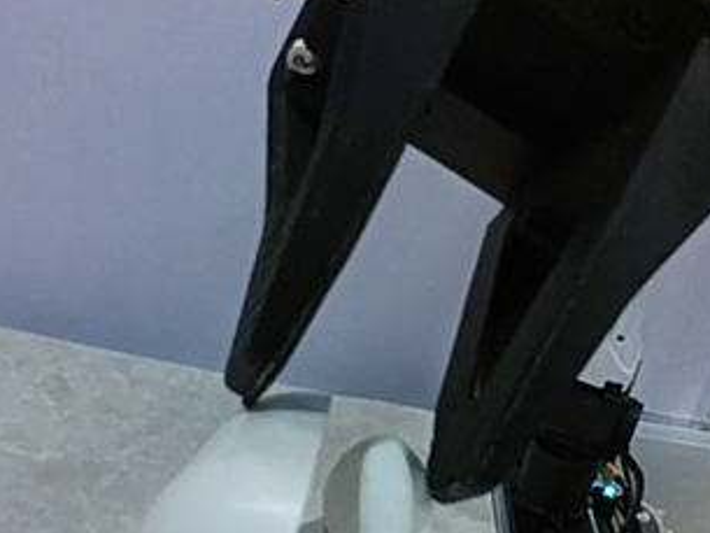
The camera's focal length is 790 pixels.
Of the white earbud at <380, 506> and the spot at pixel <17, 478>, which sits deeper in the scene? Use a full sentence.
Of the white earbud at <380, 506> and the spot at pixel <17, 478>, the one with the larger depth is the spot at pixel <17, 478>.
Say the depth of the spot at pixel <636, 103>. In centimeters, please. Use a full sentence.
The range from the camera to the spot at pixel <636, 103> is 11.1 centimeters.
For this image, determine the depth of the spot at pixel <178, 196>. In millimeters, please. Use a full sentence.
Along the camera's viewing axis, the spot at pixel <178, 196> is 780 millimeters out.
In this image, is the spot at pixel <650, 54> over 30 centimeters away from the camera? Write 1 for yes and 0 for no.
0
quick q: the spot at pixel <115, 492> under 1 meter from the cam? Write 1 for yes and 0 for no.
1
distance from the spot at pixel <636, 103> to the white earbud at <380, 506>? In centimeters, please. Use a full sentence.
The straight-line distance between the spot at pixel <636, 103> and the white earbud at <380, 506> is 6.8 centimeters.
